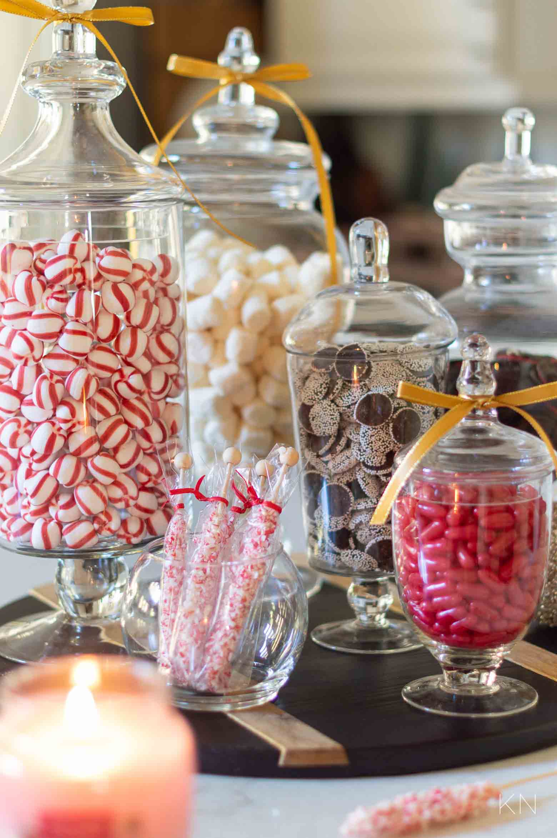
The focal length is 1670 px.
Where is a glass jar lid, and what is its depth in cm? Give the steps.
Position in the image: (239, 136)
Edge pixels: (229, 33), (247, 192)
Apparent size = sqrt((247 - 229)**2 + (192 - 33)**2) = 160 px
Physical size ~ 10.7 cm
Distance = focal length * physical size / apparent size = 1670 * 10.7 / 160 = 111.7 cm
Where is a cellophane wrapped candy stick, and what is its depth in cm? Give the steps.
Position in the image: (245, 577)
Edge pixels: (207, 691), (286, 448)
Apparent size = sqrt((286 - 207)**2 + (691 - 448)**2) = 256 px
Physical size ~ 13.0 cm
Distance = focal length * physical size / apparent size = 1670 * 13.0 / 256 = 84.8 cm
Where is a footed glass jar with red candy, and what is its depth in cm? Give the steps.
Position in the image: (473, 552)
Edge pixels: (463, 713), (483, 338)
Apparent size = sqrt((483 - 463)**2 + (713 - 338)**2) = 376 px
Physical size ~ 19.1 cm
Distance = focal length * physical size / apparent size = 1670 * 19.1 / 376 = 84.8 cm
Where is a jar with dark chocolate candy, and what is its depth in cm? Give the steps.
Position in the image: (360, 423)
Edge pixels: (350, 651), (374, 219)
Apparent size = sqrt((374 - 350)**2 + (651 - 219)**2) = 433 px
Physical size ~ 24.3 cm
Distance = focal length * physical size / apparent size = 1670 * 24.3 / 433 = 93.7 cm
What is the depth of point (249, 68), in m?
1.129
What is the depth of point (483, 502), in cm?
83.7
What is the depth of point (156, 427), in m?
0.933
